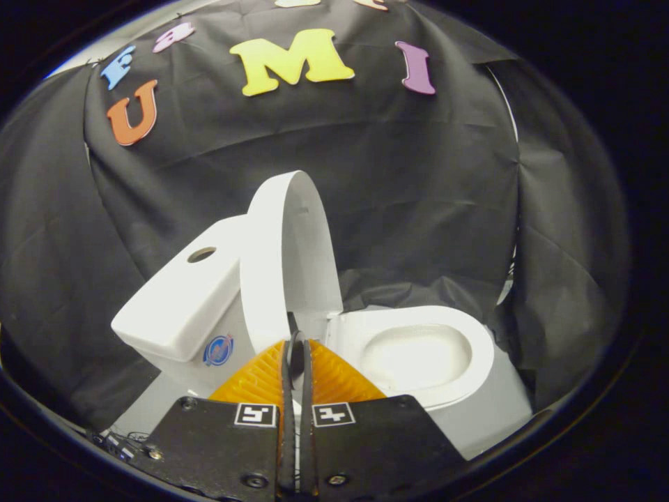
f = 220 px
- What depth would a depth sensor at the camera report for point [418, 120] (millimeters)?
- It's 699mm away.
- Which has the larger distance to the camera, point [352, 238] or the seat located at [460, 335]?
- Point [352, 238].
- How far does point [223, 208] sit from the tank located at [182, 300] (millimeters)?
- Roughly 759mm in a straight line.
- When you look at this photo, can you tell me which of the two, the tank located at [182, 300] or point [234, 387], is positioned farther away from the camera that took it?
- the tank located at [182, 300]
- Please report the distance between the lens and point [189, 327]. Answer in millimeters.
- It's 162mm away.
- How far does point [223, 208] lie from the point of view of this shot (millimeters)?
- Looks like 833mm.
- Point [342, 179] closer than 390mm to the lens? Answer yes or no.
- No.
